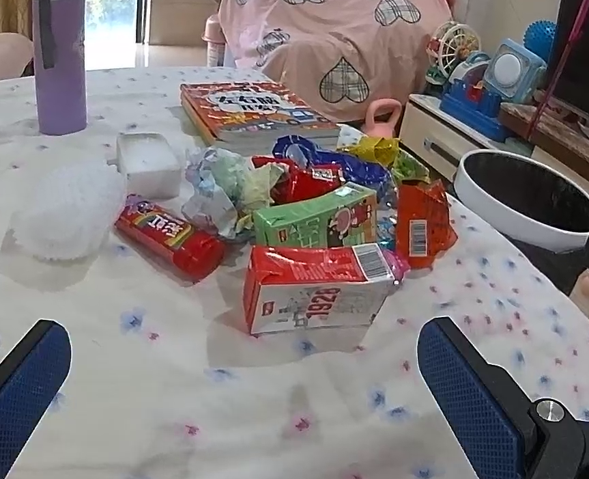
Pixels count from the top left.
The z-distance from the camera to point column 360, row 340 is 265 millimetres.
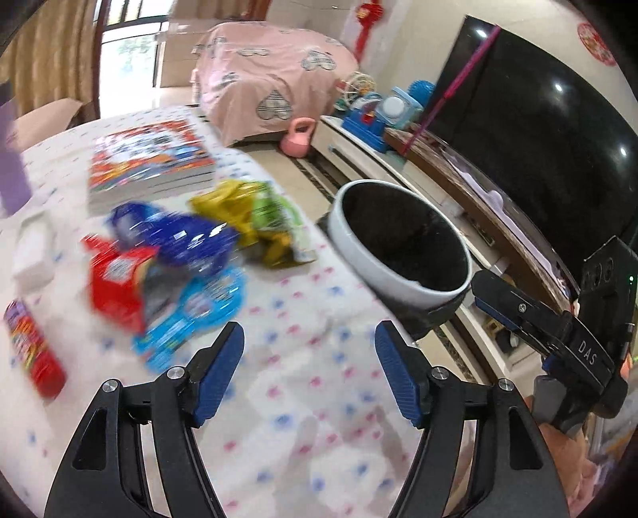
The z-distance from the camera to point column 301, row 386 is 165 millimetres.
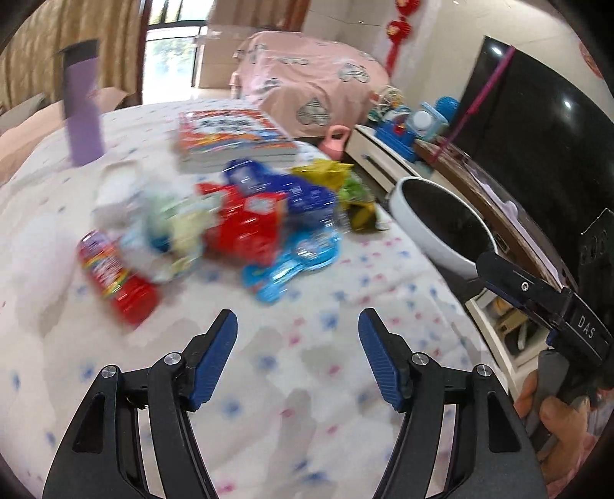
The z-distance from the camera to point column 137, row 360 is 121 millimetres.
